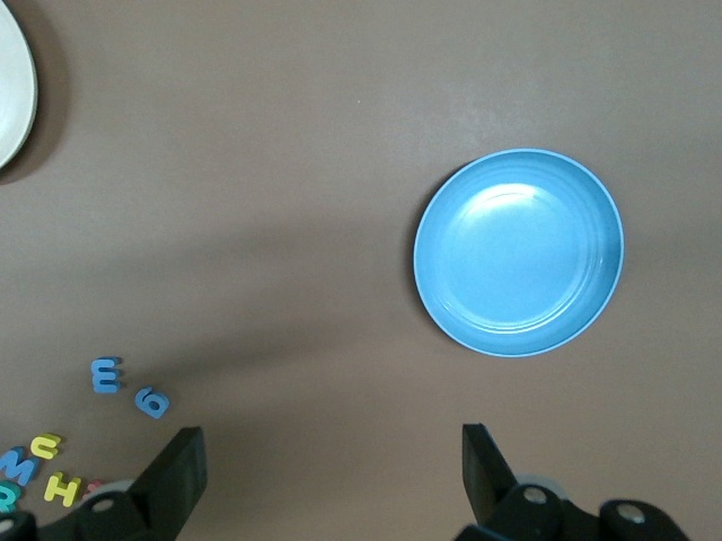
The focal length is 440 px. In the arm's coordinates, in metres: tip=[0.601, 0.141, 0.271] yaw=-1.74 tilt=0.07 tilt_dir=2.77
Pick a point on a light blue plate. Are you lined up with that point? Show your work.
Light blue plate: at (518, 253)
Going straight down, the gripper lands at: (353, 281)
Gap right in the image ≈ 0.162 m
Gap up in the image ≈ 0.028 m
Image right, in the arm's axes = (cos(yaw), sin(yaw)) = (cos(-1.74), sin(-1.74)) = (-0.168, -0.986)
Image up, in the arm's axes = (-sin(yaw), cos(yaw)) = (0.986, -0.168)
Move = gap right × image right + gap up × image up = 0.162 × (-0.168, -0.986) + 0.028 × (0.986, -0.168) = (0.000, -0.164) m
New position = tip + move = (0.601, 0.141) + (0.000, -0.164) = (0.601, -0.023) m
Length of the move = √(0.000² + (-0.164)²) = 0.164 m
Lined up (within 0.02 m)? 0.164 ≥ 0.02, so no
